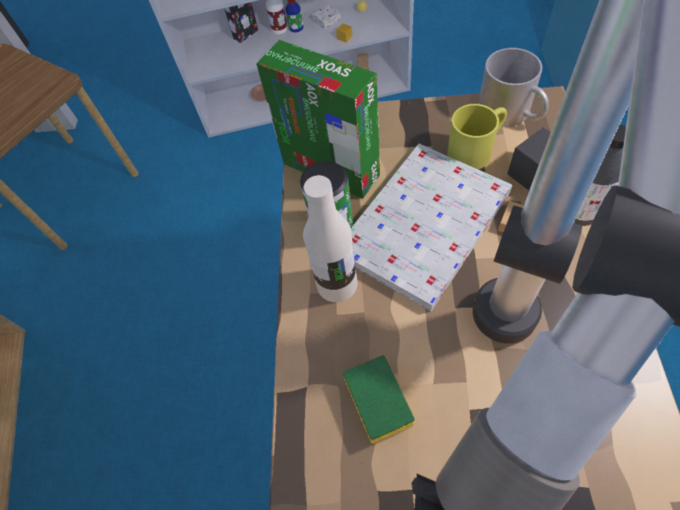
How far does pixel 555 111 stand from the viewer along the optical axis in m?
0.895

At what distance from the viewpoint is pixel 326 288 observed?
2.335 ft

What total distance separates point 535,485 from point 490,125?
0.643m

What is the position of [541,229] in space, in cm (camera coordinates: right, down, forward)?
(19.9, -2.6, 50.9)

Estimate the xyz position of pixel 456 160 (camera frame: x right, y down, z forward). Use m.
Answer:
(0.190, -0.154, 0.839)

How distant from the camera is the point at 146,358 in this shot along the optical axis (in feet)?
5.329

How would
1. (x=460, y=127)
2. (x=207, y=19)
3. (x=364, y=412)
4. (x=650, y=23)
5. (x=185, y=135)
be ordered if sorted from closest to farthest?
(x=650, y=23), (x=364, y=412), (x=460, y=127), (x=207, y=19), (x=185, y=135)

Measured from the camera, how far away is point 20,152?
7.027 ft

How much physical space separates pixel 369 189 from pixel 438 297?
22.5 centimetres

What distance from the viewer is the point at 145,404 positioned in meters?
1.549

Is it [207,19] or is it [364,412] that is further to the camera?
[207,19]

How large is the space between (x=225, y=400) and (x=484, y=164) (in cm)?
107.0

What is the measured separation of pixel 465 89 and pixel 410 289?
63.37 inches

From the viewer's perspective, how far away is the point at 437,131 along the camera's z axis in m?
0.895

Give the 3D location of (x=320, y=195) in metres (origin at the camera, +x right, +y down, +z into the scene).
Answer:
(-0.022, -0.064, 0.556)

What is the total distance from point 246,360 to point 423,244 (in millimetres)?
991

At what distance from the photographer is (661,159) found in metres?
0.276

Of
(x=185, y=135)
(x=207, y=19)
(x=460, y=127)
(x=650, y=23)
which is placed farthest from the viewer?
(x=185, y=135)

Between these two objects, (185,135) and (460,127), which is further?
(185,135)

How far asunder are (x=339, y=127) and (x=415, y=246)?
0.203m

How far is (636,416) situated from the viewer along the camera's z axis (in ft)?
2.071

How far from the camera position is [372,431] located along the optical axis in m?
0.622

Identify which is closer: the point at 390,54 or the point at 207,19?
the point at 207,19
